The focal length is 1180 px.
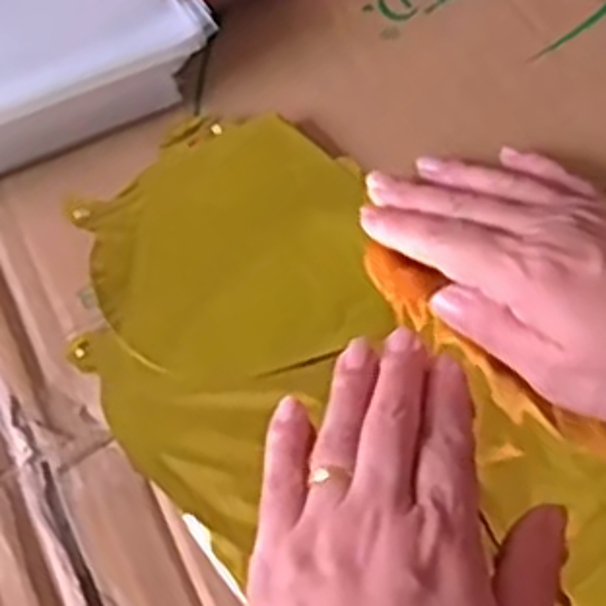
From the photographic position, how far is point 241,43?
0.547m

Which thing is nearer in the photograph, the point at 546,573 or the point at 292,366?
the point at 546,573

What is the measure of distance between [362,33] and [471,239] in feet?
0.538

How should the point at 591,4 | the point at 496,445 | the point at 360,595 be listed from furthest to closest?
1. the point at 591,4
2. the point at 496,445
3. the point at 360,595

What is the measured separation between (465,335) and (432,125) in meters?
0.114

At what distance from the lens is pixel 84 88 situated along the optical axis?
0.506 meters

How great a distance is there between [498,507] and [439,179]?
0.135 meters

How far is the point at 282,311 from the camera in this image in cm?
46.9

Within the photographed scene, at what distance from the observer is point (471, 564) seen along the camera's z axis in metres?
0.370

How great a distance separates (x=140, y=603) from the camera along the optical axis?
16.22 inches

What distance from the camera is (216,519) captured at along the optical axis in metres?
0.419

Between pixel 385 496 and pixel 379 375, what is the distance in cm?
5.5

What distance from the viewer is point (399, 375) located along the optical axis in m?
0.421

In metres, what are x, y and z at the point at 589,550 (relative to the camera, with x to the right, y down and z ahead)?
(0.096, 0.082, 0.404)

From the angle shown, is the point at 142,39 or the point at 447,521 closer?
the point at 447,521

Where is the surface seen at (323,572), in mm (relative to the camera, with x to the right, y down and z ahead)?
(7, 81, 374)

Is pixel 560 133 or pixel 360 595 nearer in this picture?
pixel 360 595

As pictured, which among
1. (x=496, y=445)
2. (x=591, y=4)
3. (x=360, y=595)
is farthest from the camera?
(x=591, y=4)

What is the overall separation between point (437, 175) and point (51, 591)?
0.692 ft

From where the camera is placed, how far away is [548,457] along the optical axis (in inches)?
16.62

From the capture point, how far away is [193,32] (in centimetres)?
51.0

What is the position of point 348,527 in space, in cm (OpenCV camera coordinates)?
(1.5, 6.9, 37.9)

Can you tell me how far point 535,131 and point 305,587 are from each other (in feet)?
0.748
